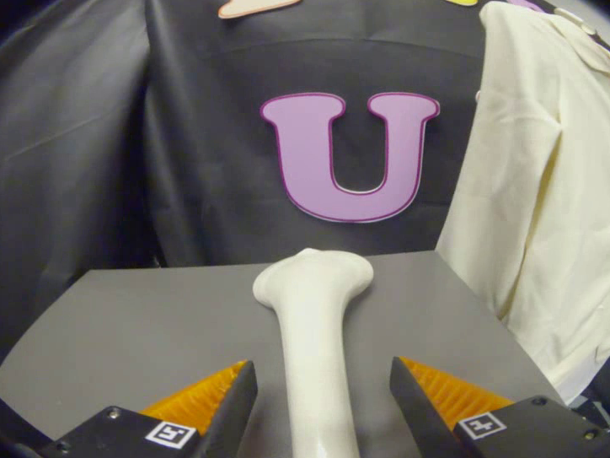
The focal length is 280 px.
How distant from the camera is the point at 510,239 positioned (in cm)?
19.0

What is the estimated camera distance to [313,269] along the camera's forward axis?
221 millimetres

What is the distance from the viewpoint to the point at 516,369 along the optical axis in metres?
0.13

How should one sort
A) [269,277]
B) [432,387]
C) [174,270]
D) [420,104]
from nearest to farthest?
[432,387] < [269,277] < [174,270] < [420,104]

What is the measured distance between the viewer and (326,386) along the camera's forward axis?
124 millimetres

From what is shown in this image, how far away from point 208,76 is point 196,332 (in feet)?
1.54

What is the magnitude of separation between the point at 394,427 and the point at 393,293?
152 millimetres

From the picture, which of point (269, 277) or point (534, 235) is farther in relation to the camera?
point (269, 277)

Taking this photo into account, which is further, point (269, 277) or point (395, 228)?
point (395, 228)

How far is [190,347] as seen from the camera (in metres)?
0.19

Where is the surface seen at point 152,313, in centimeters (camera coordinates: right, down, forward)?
(-16.1, 9.5, 24.2)

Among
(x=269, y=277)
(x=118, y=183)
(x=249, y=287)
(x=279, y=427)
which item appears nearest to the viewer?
(x=279, y=427)

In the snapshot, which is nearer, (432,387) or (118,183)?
(432,387)

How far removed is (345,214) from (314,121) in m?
0.21

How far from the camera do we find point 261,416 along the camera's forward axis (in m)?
0.13

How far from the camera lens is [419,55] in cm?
37.4

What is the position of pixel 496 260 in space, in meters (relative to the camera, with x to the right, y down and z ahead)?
(0.178, 0.030, 0.211)

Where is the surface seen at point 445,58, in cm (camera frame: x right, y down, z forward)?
(25.0, -37.9, 37.1)

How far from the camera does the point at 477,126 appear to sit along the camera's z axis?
0.741ft

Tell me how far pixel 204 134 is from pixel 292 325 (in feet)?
1.41

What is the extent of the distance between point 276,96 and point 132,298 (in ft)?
1.38

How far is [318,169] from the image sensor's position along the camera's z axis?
50.3 centimetres

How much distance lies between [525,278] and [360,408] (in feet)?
0.60
